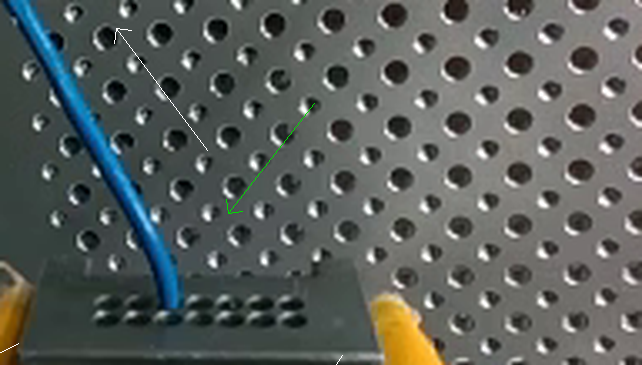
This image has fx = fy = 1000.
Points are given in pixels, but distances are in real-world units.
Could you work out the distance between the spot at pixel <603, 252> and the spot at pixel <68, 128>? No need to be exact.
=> Between the spot at pixel <603, 252> and the spot at pixel <68, 128>, the distance is 20 centimetres.
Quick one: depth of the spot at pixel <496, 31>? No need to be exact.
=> Seen from the camera, the spot at pixel <496, 31> lies at a depth of 34 centimetres.
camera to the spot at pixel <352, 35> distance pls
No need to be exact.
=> From the lens, the spot at pixel <352, 35> is about 35 centimetres away.
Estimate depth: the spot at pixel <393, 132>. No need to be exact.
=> Measured from the camera, the spot at pixel <393, 132> is 36 centimetres away.
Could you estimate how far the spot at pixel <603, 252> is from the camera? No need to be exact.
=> The estimated depth of the spot at pixel <603, 252> from the camera is 38 centimetres.
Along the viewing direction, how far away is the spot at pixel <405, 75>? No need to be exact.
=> Relative to the camera, the spot at pixel <405, 75> sits at a depth of 35 centimetres.
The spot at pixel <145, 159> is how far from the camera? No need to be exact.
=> The z-distance from the camera to the spot at pixel <145, 159> is 37 centimetres.
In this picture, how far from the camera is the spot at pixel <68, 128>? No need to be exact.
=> Along the camera's viewing axis, the spot at pixel <68, 128> is 36 centimetres out.
